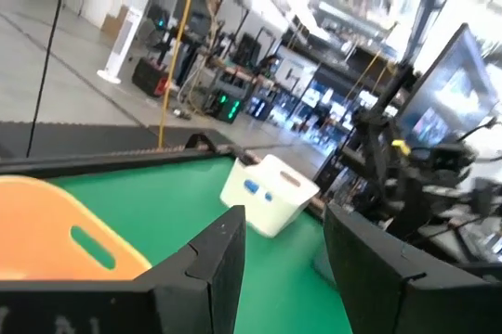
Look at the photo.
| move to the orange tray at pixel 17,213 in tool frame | Left: 7.2 inches / down: 1.9 inches / forward: 3.8 inches |
